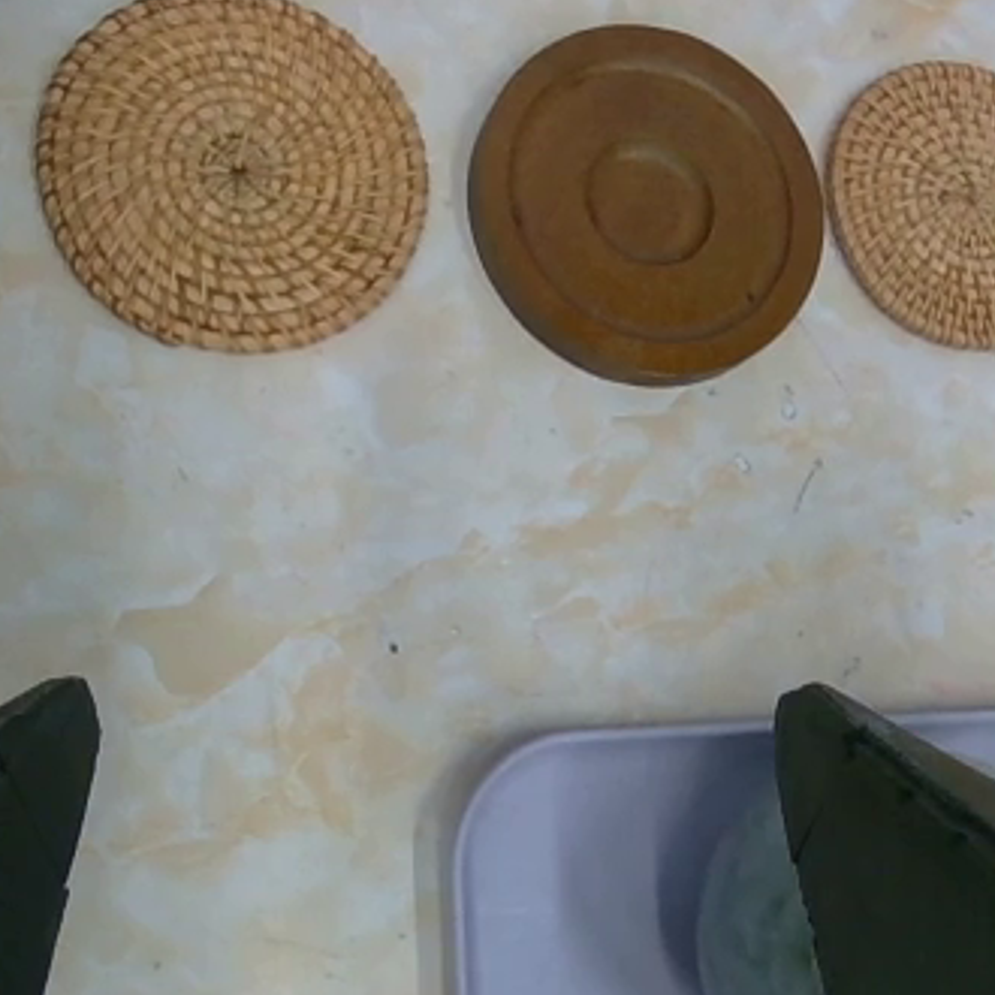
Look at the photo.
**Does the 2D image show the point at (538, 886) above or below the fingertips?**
Below.

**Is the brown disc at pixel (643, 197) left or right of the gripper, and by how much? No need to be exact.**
6 centimeters right.

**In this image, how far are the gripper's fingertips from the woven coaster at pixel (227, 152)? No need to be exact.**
22 centimeters.

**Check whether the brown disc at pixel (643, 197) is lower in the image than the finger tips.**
No.

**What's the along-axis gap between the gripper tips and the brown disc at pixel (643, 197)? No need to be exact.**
22 centimeters.

